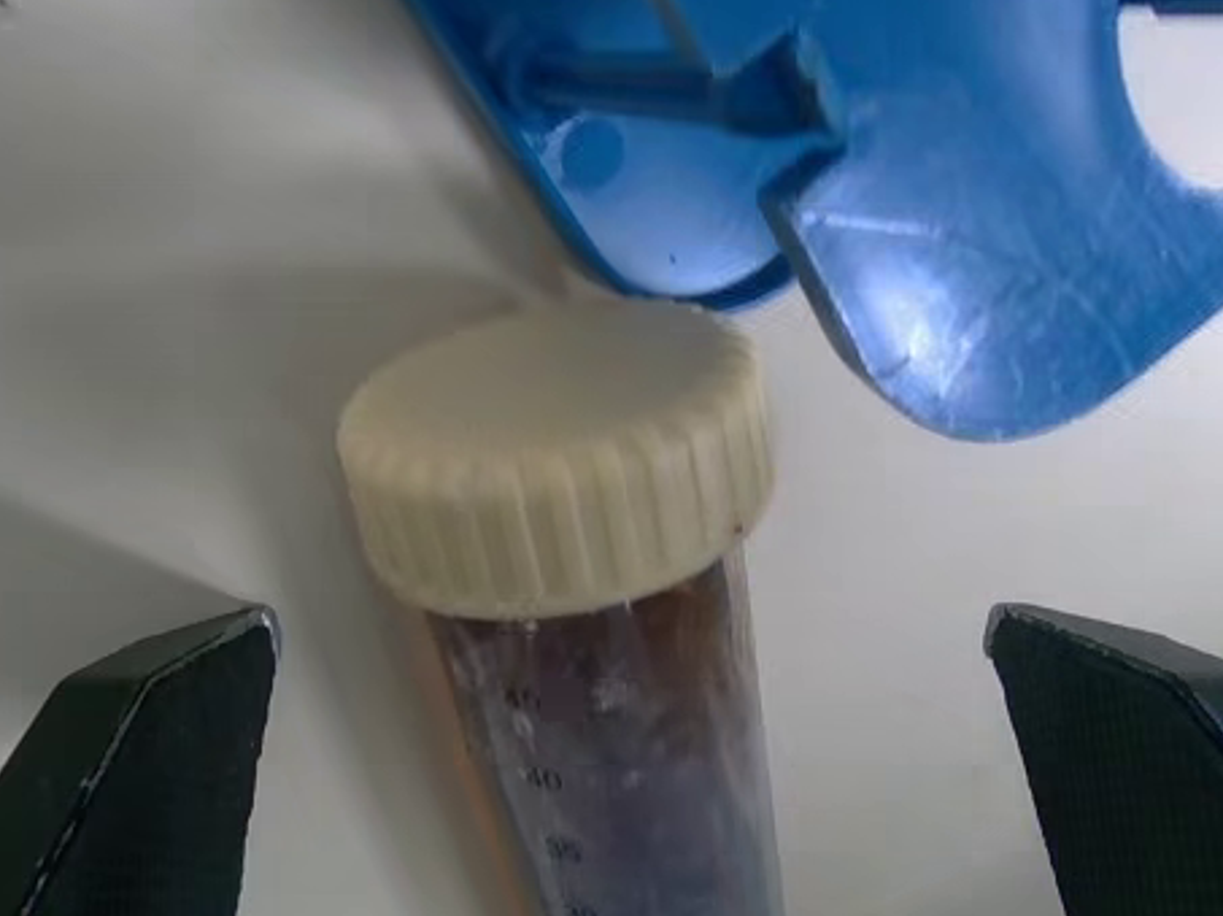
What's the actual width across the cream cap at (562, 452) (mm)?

Roughly 35 millimetres.

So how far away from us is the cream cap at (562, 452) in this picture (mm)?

Roughly 82 millimetres.

